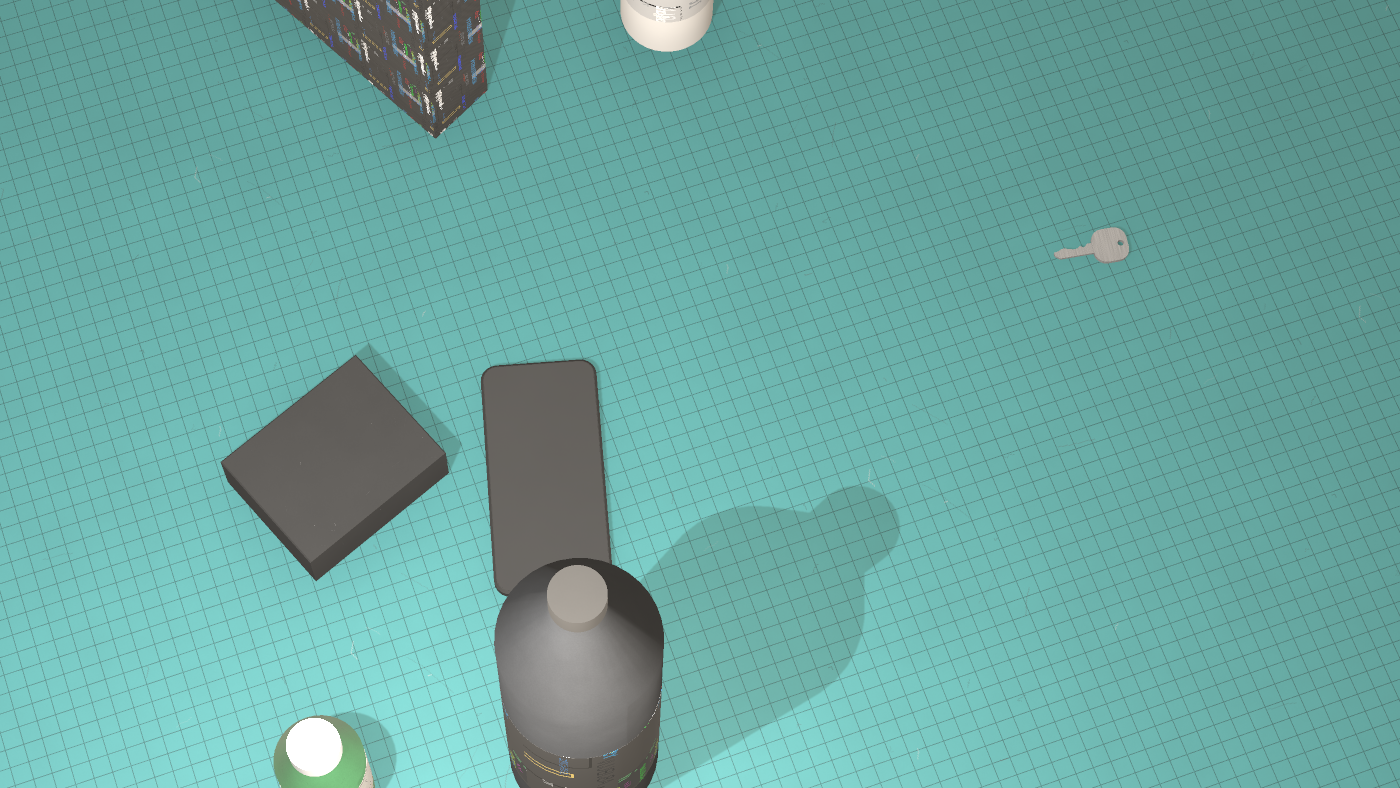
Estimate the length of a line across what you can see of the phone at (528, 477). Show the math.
Actual size ≈ 7.1 cm
Edge pixels: (487, 481), (604, 472)
Size in the image = √((604 - 487)² + (481 - 472)²) = 117 px
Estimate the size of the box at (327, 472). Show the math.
Actual size ≈ 10.8 cm
Edge pixels: (265, 524), (405, 409)
Size in the image = √((405 - 265)² + (524 - 409)²) = 181 px
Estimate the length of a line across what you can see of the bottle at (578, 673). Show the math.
Actual size ≈ 8.4 cm
Edge pixels: (498, 673), (661, 673)
Size in the image = 661 - 498 = 163 px
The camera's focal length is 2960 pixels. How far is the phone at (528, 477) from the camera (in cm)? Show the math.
Distance from the camera = focal length · actual size / size in the image = 2960 · 7.1 / 117 = 179.6 cm
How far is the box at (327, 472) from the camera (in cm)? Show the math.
Distance from the camera = focal length · actual size / size in the image = 2960 · 10.8 / 181 = 176.6 cm
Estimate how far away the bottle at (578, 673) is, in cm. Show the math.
Distance from the camera = focal length · actual size / size in the image = 2960 · 8.4 / 163 = 152.5 cm
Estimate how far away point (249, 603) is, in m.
1.77
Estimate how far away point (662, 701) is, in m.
1.76
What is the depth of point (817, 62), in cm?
191.4
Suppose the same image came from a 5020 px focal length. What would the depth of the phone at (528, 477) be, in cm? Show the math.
Distance from the camera = focal length · actual size / size in the image = 5020 · 7.1 / 117 = 304.6 cm
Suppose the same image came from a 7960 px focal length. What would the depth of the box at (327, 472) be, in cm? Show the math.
Distance from the camera = focal length · actual size / size in the image = 7960 · 10.8 / 181 = 475.0 cm
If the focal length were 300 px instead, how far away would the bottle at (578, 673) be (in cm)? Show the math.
Distance from the camera = focal length · actual size / size in the image = 300 · 8.4 / 163 = 15.5 cm
